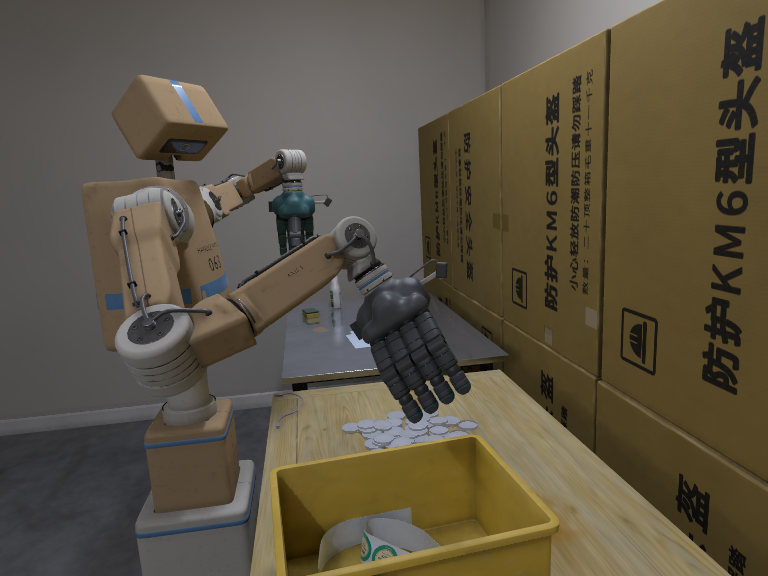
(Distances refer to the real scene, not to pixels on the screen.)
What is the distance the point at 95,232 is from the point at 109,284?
0.106 metres

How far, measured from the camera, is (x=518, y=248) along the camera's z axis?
6.122ft

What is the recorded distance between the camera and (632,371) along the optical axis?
49.61 inches

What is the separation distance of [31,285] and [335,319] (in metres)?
1.991

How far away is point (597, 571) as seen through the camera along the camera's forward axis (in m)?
0.897

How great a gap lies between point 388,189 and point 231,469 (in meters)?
2.424

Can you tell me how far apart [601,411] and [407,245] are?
224.3 cm

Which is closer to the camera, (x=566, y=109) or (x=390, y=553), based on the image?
(x=390, y=553)

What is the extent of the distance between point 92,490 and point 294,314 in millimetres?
1320

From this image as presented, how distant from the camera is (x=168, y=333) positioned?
68.9 cm

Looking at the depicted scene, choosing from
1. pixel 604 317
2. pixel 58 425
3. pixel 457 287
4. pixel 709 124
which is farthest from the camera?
pixel 58 425

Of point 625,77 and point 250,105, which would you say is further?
point 250,105

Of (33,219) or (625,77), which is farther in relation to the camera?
(33,219)

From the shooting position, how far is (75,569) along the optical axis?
6.791 feet

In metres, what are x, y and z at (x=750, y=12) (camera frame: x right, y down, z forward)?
(0.599, -0.450, 0.862)

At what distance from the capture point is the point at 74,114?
10.054 feet

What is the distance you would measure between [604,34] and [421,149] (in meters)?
1.986

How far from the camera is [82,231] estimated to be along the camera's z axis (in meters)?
3.184

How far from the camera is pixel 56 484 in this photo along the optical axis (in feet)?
8.870

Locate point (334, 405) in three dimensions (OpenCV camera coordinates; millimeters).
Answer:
(-154, 365, 1642)

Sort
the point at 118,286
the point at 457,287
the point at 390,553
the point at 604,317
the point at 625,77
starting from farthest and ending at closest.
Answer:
1. the point at 457,287
2. the point at 604,317
3. the point at 625,77
4. the point at 118,286
5. the point at 390,553

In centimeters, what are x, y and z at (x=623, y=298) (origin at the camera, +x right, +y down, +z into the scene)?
(57.7, 2.5, 127.3)

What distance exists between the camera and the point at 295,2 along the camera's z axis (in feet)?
10.306
